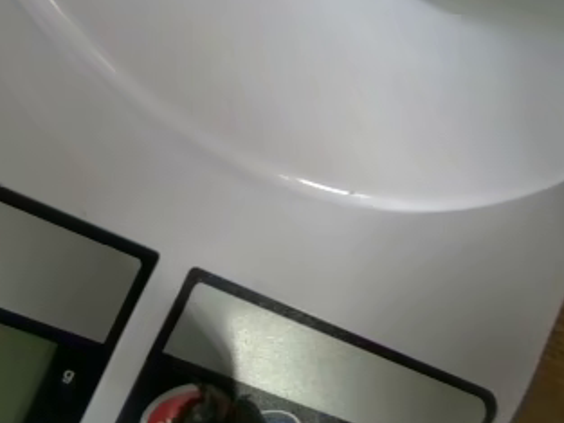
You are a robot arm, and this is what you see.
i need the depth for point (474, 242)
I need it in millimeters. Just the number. 110
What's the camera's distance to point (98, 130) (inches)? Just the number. 3.4
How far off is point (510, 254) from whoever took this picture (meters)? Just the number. 0.114
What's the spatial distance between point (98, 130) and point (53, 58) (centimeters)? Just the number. 1.2
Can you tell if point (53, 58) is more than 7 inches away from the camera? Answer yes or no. no
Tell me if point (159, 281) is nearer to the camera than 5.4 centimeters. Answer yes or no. no
